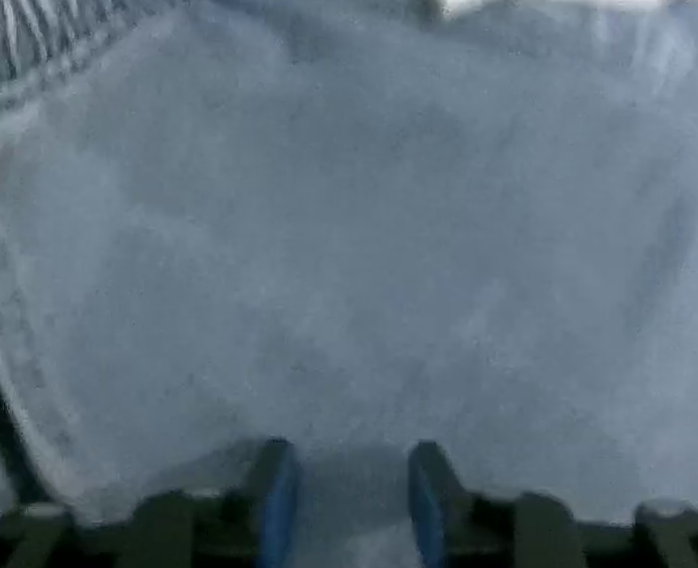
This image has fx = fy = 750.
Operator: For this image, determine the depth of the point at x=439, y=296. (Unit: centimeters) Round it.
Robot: 19 centimeters
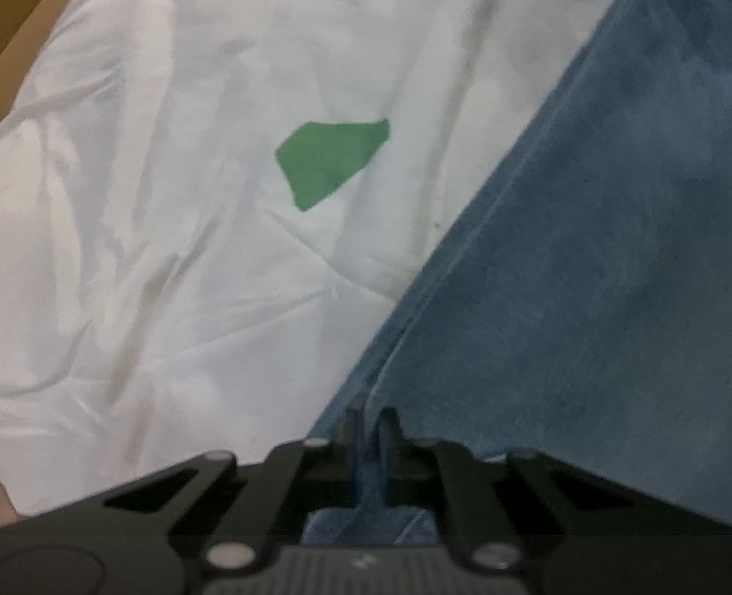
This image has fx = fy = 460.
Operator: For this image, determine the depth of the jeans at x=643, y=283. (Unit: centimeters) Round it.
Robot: 15 centimeters
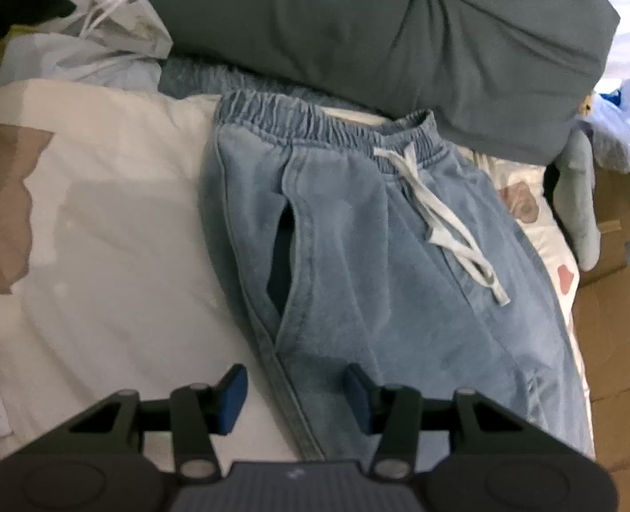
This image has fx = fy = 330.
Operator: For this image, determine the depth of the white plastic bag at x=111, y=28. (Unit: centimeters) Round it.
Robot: 17 centimeters
